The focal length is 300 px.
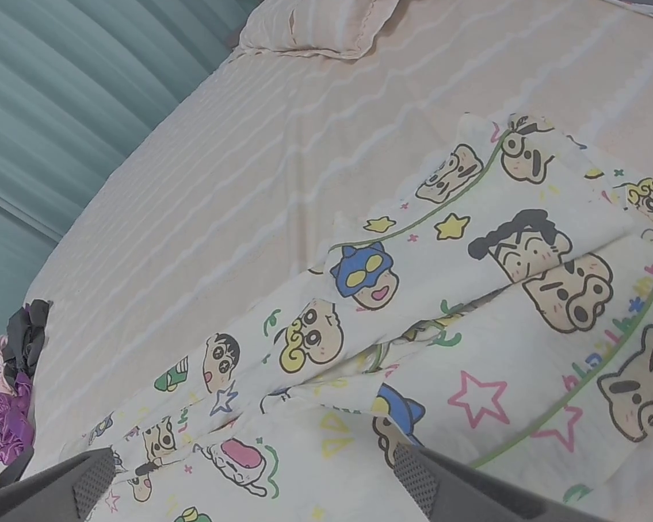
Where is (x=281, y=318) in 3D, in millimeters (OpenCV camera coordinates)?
(-32, 42, 213)

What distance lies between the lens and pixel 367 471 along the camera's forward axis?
131mm

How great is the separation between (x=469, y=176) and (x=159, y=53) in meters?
1.54

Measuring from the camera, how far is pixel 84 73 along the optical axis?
3.165ft

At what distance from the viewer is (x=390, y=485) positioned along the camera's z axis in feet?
0.41

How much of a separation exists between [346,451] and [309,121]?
367mm

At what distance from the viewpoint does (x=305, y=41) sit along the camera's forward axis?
51.5 cm

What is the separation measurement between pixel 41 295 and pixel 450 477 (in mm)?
1327

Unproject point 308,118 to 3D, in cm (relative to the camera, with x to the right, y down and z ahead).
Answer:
(-1.7, -18.7, 38.3)

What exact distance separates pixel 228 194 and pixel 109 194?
828mm

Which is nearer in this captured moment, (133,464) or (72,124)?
(133,464)

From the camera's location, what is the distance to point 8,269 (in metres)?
1.15

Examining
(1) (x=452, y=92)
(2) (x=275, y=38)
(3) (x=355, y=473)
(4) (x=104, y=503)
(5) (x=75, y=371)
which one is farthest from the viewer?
(2) (x=275, y=38)

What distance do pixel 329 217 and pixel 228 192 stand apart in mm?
183

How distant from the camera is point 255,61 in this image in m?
0.71

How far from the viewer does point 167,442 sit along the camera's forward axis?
183 millimetres

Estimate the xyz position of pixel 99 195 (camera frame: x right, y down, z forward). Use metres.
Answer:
(-0.924, -0.313, 1.014)

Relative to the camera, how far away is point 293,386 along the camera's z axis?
0.16 meters

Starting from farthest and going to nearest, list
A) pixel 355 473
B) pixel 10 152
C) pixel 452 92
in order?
pixel 10 152
pixel 452 92
pixel 355 473

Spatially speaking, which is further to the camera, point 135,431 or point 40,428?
point 40,428

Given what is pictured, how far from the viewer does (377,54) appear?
40.7 cm

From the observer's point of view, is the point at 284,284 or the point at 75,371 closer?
the point at 284,284

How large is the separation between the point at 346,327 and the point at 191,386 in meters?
0.15
